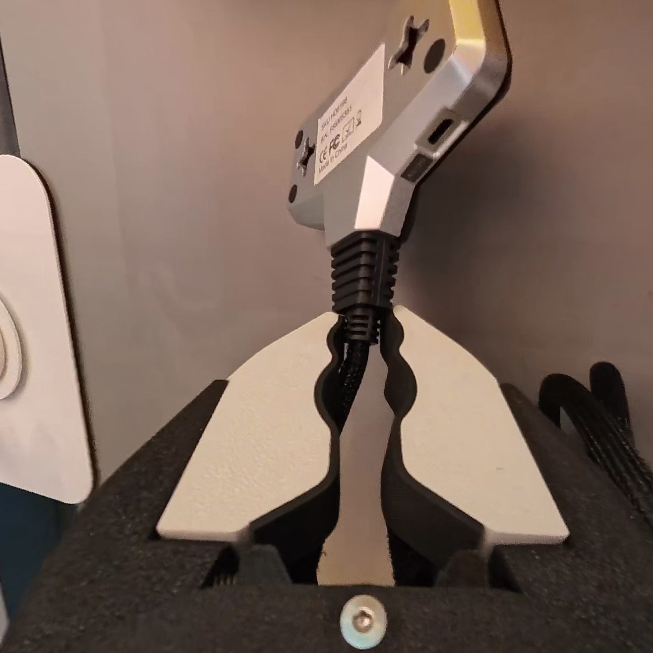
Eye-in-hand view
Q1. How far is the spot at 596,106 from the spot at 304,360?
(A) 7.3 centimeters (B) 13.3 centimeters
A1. (B) 13.3 centimeters

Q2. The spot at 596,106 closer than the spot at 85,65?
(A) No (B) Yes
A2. (B) Yes

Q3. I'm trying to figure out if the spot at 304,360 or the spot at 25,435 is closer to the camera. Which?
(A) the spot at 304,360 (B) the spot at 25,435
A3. (A) the spot at 304,360

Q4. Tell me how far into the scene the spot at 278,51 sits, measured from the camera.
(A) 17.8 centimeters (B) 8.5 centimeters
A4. (A) 17.8 centimeters

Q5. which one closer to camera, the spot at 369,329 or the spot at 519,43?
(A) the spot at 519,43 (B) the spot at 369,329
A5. (B) the spot at 369,329

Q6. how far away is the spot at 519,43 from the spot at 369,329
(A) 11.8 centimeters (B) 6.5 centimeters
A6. (A) 11.8 centimeters

